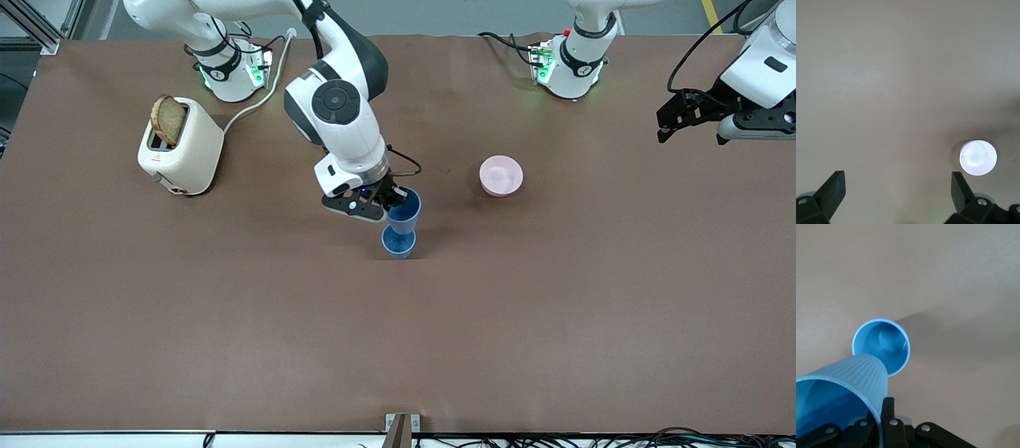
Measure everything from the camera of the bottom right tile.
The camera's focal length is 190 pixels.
1. What distance is the held cup near (831, 404) from the camera at, in mm?
190mm
2. what is distance of the standing cup near (884, 345) to the camera
Measure in mm.
358mm
3. How far does the point at (916, 370) lie from the point of view of this shot, in mm?
372mm
4. Which is the more distant of the point at (860, 439) and the point at (799, 259)?
the point at (799, 259)
5. How far back from the lens is the point at (843, 230), in mm?
343mm
6. Estimate the real-world distance between the held cup near (831, 404) and the standing cup near (884, 345). Measure in mm.
180mm
